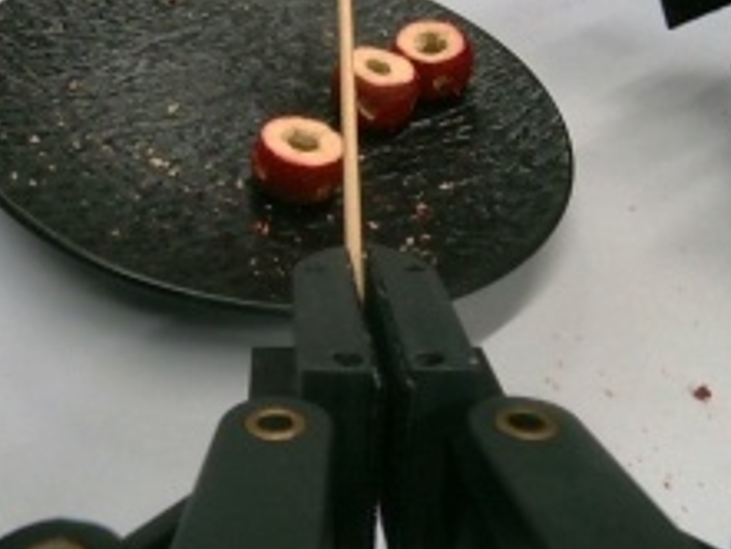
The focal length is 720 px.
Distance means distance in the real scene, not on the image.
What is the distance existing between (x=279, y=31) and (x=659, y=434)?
0.204 m

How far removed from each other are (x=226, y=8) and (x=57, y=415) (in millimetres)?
193

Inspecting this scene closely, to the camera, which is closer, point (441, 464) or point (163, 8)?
point (441, 464)

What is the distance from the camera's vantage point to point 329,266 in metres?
0.106

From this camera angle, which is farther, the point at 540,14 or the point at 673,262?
the point at 540,14

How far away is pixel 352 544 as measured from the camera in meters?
0.080

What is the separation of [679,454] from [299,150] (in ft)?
0.456

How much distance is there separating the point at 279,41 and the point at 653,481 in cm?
20.7

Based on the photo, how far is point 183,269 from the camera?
0.181 meters

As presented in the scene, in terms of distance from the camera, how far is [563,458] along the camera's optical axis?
0.068 metres

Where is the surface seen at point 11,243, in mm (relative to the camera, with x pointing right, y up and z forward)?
(-103, 9, 199)

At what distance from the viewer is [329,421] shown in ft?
0.237

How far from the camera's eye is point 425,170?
25.1 cm

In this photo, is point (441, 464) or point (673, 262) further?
point (673, 262)

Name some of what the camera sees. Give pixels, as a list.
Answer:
- thin wooden skewer [345, 34]

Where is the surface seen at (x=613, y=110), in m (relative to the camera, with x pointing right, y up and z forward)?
(0.108, 0.072, 0.330)

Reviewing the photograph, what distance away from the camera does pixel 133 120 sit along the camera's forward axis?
0.232 m

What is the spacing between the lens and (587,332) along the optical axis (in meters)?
0.230
